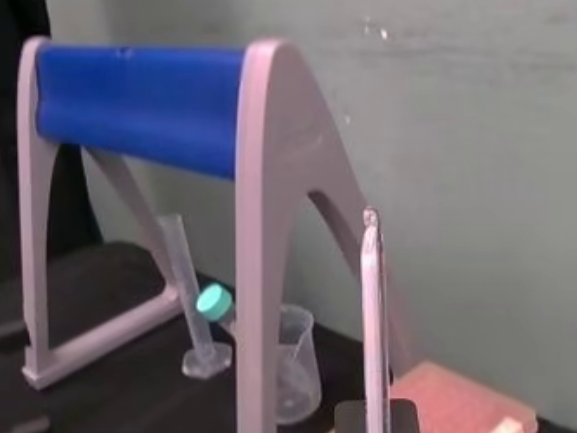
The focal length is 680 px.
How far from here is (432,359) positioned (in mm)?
931

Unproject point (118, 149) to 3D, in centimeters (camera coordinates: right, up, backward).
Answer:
(-11.2, 4.5, -46.1)

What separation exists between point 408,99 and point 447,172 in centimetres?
9.7

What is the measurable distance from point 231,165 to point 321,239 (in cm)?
65.2

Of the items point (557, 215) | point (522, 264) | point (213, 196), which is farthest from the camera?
point (213, 196)

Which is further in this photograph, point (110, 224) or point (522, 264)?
point (110, 224)

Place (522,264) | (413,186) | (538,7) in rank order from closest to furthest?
(538,7), (522,264), (413,186)

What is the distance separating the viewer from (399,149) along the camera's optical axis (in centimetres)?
82.5

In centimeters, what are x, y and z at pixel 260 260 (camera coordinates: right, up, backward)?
(-1.4, -2.2, -35.0)

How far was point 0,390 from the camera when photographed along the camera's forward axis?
60.9 centimetres

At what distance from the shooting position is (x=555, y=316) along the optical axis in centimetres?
74.3

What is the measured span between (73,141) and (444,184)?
17.44 inches

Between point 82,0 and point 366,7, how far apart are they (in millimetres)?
740

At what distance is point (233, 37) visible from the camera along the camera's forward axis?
3.255 feet

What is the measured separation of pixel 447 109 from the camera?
744 mm

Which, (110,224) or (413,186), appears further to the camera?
(110,224)

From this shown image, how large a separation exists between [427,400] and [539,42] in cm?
38.6

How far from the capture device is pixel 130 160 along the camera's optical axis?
54.37 inches

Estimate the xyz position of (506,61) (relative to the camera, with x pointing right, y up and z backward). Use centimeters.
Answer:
(21.9, 15.6, -66.3)

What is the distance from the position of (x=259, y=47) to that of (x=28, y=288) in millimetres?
340

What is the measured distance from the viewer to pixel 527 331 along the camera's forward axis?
78.3 cm

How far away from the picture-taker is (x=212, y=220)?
1240 millimetres

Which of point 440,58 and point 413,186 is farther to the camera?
point 413,186
